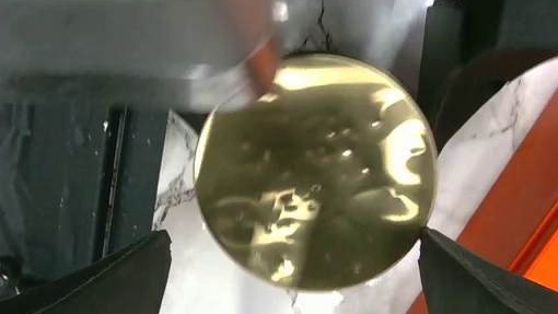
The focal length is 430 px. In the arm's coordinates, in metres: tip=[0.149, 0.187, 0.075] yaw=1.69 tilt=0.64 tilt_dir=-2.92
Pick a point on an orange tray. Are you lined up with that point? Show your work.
Orange tray: pixel (545, 224)
Spot straight below the gripper: (291, 240)
Offset right in the image ≈ 0.091 m
Offset up in the image ≈ 0.002 m
Image right, in the arm's axes = (cos(yaw), sin(yaw)) = (cos(1.69), sin(1.69)) = (-0.119, 0.993)
Image up, in the arm's axes = (-sin(yaw), cos(yaw)) = (-0.993, -0.119)
Move = offset right × image right + offset up × image up = 0.091 × (-0.119, 0.993) + 0.002 × (-0.993, -0.119) = (-0.013, 0.090) m
Target = tip + move = (0.149, 0.187) + (-0.013, 0.090) = (0.136, 0.277) m
Distance to move = √((-0.013)² + 0.090²) = 0.091 m
Lined up (within 0.02 m)? 0.091 ≥ 0.02, so no
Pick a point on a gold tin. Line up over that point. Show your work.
Gold tin: pixel (314, 176)
Spot straight below the gripper: (291, 240)
Offset right in the image ≈ 0.009 m
Offset up in the image ≈ 0.023 m
Image right, in the arm's axes = (cos(yaw), sin(yaw)) = (cos(1.69), sin(1.69)) = (-0.119, 0.993)
Image up, in the arm's axes = (-sin(yaw), cos(yaw)) = (-0.993, -0.119)
Move = offset right × image right + offset up × image up = 0.009 × (-0.119, 0.993) + 0.023 × (-0.993, -0.119) = (-0.024, 0.006) m
Target = tip + move = (0.149, 0.187) + (-0.024, 0.006) = (0.125, 0.193) m
Distance to move = √((-0.024)² + 0.006²) = 0.025 m
Lined up already (within 0.02 m)? 0.025 ≥ 0.02, so no
